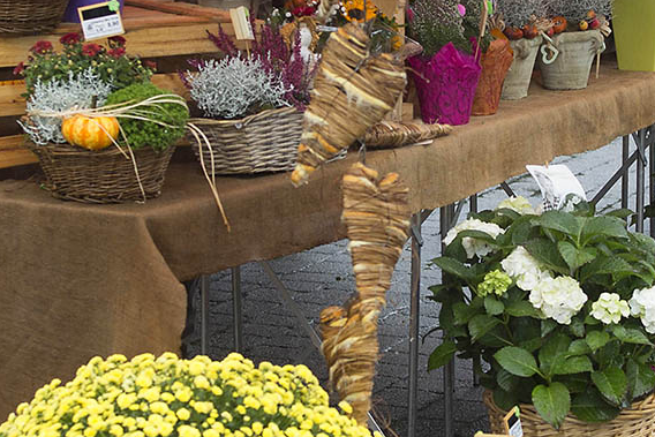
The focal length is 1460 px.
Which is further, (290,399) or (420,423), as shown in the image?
(420,423)

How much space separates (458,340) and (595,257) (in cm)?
45

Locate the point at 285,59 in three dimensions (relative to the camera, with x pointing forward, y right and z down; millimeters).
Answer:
(3664, -102, -393)

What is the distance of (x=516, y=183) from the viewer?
8.53m

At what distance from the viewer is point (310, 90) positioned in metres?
3.67

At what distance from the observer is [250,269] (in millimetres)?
7311

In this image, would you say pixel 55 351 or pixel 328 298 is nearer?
pixel 55 351

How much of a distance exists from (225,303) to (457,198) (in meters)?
2.77

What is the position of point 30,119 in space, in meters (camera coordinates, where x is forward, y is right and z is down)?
(3.36, -0.66, -0.22)

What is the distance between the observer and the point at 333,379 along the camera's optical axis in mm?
3230

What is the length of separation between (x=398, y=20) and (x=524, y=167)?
822 millimetres

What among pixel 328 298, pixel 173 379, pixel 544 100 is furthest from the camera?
pixel 328 298

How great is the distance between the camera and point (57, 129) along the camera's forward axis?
332cm

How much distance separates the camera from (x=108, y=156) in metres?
3.27

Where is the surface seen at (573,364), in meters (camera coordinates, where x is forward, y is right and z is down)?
(3.76, 0.64, 0.38)

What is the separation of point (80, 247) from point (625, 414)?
1.54 meters

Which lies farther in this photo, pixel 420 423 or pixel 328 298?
pixel 328 298

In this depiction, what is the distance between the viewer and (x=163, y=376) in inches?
111

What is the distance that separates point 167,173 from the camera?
367 centimetres

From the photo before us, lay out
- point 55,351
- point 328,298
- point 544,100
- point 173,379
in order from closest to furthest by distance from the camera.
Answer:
point 173,379 < point 55,351 < point 544,100 < point 328,298

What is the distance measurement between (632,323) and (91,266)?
4.79ft

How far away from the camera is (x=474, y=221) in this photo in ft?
13.5

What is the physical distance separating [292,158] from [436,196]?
0.50 metres
